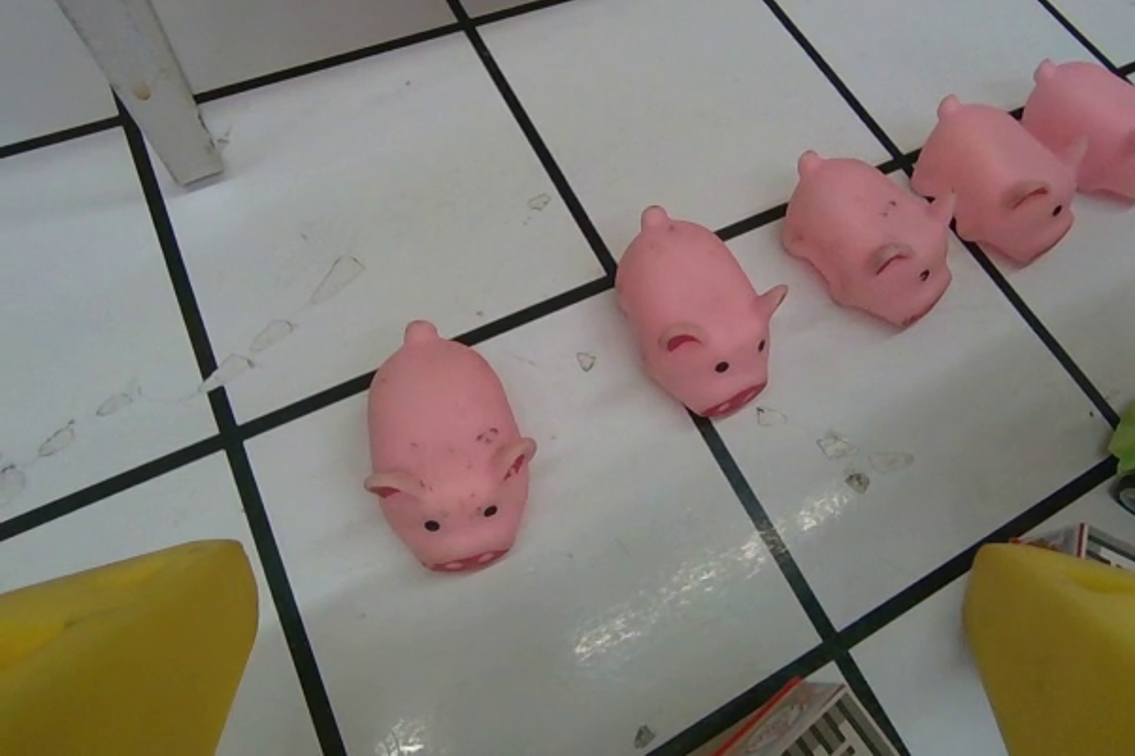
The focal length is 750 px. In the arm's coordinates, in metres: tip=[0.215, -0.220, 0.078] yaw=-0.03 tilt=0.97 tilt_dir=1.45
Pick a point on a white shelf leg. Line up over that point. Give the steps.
White shelf leg: at (132, 59)
Going straight down, the gripper lands at: (561, 634)
Offset right in the picture ≈ -0.099 m
Offset up in the picture ≈ 0.106 m
Picture right, in the arm's axes = (cos(yaw), sin(yaw)) = (cos(-0.03), sin(-0.03)) = (1.000, -0.030)
Picture up, in the arm's axes = (-sin(yaw), cos(yaw)) = (0.030, 1.000)
Move = offset right × picture right + offset up × picture up = -0.099 × (1.000, -0.030) + 0.106 × (0.030, 1.000) = (-0.096, 0.109) m
Target = tip + move = (0.215, -0.220) + (-0.096, 0.109) = (0.119, -0.111) m
Length of the move = √((-0.096)² + 0.109²) = 0.145 m
Lined up before the move (within 0.02 m)? 0.145 ≥ 0.02, so no
